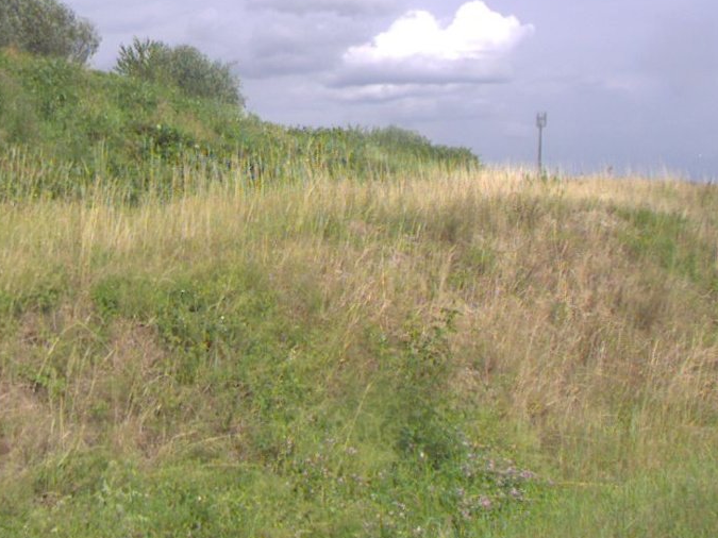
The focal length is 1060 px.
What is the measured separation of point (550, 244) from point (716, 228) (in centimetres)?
818

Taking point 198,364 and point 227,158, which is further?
point 227,158

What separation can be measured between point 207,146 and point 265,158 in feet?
3.63

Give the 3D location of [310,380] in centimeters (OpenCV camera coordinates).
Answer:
(-38, 80, 801)

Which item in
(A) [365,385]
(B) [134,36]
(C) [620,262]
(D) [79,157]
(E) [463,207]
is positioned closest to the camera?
(A) [365,385]

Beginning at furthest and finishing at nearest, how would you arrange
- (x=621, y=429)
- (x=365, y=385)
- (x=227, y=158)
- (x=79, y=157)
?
(x=227, y=158)
(x=79, y=157)
(x=621, y=429)
(x=365, y=385)

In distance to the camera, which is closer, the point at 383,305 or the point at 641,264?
the point at 383,305

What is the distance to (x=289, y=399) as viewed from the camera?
768 centimetres

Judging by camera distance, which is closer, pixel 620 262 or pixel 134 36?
pixel 620 262

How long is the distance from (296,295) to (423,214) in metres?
5.00

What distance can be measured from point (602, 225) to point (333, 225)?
603cm

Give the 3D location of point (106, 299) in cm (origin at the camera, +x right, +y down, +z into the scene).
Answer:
(-190, 23, 779)

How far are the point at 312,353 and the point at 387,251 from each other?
141 inches

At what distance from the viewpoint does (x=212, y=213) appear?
1139cm

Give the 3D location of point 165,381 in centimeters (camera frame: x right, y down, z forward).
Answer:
(-133, 75, 720)

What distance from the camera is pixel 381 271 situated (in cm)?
1072

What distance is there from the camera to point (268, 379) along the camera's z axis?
784 cm

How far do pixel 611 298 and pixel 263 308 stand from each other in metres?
6.14

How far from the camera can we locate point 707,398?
12064 mm

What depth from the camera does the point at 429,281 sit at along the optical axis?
37.8 feet

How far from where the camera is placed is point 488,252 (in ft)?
41.8

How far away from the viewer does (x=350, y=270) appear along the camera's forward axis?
1046 centimetres

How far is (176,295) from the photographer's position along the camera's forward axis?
26.9ft
